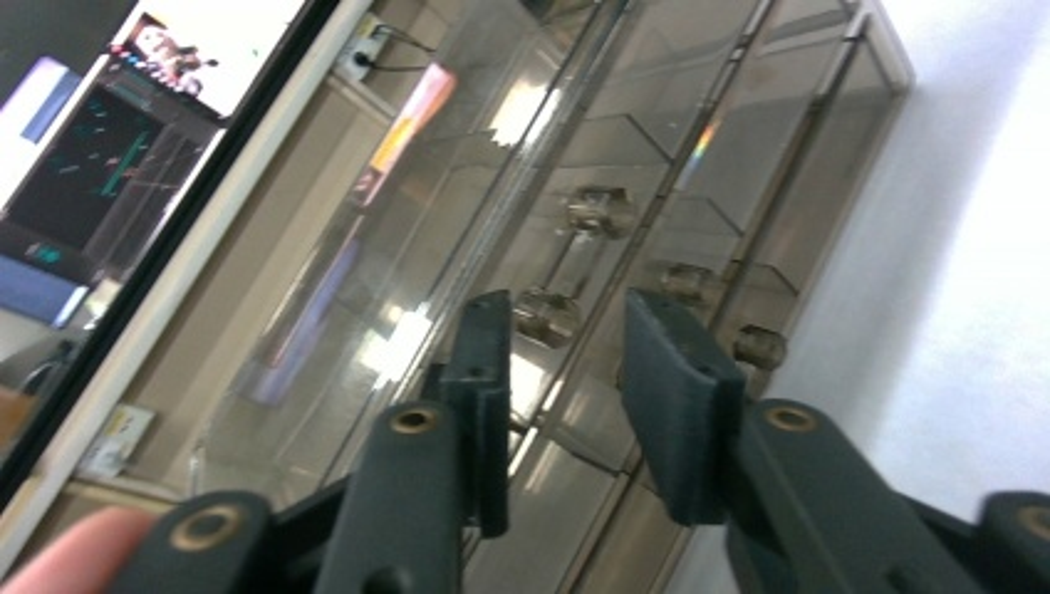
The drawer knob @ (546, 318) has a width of 1cm.
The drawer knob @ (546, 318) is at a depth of 10cm.
